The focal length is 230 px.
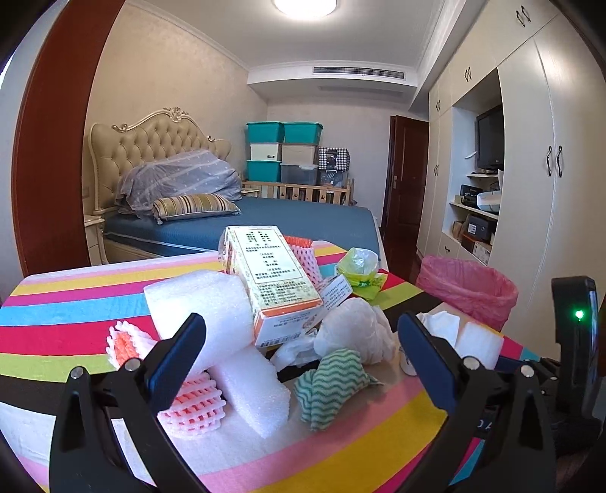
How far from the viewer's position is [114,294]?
278mm

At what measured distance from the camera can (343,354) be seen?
0.178 m

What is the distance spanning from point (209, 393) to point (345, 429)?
110mm

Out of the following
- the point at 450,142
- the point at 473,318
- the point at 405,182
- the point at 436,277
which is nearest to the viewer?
the point at 473,318

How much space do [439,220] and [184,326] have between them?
244.4 centimetres

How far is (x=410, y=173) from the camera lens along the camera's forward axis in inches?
136.12

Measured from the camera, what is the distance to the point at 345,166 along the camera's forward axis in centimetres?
318.9

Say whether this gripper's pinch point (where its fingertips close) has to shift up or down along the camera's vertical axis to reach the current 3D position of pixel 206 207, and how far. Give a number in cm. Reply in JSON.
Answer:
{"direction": "up", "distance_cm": 29.9}

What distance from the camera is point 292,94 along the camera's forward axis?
3619 millimetres

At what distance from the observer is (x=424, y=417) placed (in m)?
0.146

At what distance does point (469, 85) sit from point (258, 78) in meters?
3.213

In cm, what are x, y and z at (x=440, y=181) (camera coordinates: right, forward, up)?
(144.2, 206.6, 71.3)

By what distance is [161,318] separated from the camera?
0.396 ft

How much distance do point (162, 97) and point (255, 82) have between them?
2.001 m

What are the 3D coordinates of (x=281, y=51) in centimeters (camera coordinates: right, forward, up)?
(-30.4, 248.0, 288.2)

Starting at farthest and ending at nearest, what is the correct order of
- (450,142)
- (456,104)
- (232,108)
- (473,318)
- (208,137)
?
(232,108) → (208,137) → (450,142) → (456,104) → (473,318)

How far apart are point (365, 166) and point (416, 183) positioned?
93.0 cm

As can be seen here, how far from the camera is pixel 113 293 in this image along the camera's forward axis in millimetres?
277

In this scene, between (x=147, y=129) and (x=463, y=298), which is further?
(x=147, y=129)

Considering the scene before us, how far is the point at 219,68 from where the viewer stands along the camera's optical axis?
2.345m

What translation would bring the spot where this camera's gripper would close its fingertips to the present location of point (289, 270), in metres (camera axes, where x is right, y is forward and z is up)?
(-0.010, 0.050, 0.019)

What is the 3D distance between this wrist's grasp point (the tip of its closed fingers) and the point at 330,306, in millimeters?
105

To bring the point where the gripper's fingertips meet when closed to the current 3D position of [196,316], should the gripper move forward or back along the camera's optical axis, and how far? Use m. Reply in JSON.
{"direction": "back", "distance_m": 0.034}

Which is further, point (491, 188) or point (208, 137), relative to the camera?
point (208, 137)

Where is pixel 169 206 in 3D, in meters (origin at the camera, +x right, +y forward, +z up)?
(-0.809, 1.236, 0.264)

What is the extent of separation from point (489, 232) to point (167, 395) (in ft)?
5.556
